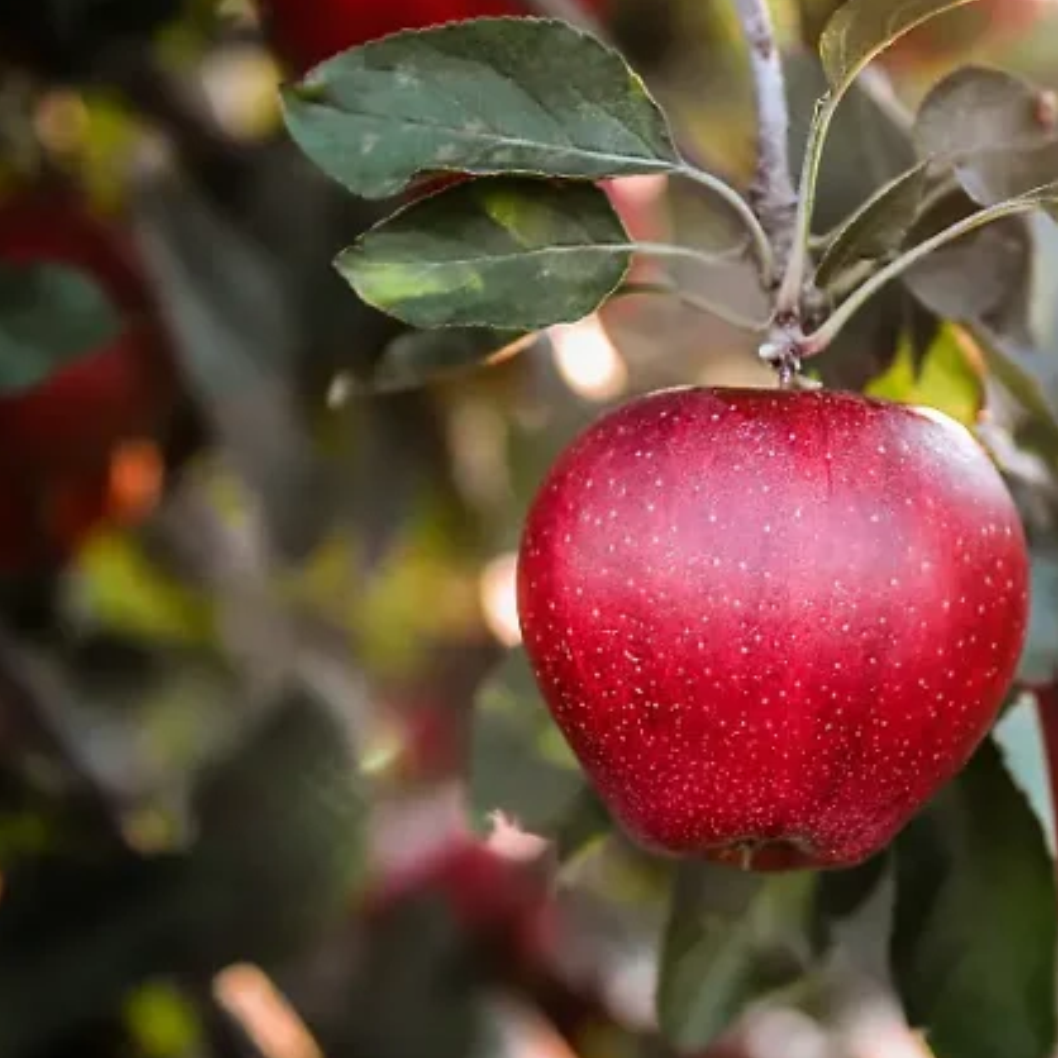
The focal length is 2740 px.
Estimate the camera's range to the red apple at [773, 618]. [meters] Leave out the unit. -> 0.401
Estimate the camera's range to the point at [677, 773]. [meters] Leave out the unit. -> 0.411
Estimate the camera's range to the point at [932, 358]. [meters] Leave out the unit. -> 0.500
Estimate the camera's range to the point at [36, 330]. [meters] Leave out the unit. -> 0.561
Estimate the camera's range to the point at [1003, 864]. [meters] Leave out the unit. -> 0.490
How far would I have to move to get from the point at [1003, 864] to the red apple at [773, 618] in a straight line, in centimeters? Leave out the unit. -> 11.0
